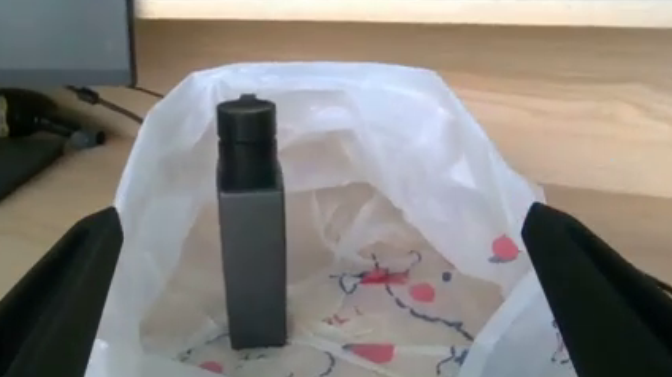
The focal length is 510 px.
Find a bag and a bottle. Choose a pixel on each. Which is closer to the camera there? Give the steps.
Bag: pixel (479, 244), depth: about 32.9 cm
Bottle: pixel (252, 230), depth: about 26.7 cm
Compare the depths: 26.7 < 32.9
Answer: bottle
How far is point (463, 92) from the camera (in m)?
0.50
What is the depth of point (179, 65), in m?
0.59
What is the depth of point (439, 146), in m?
0.33
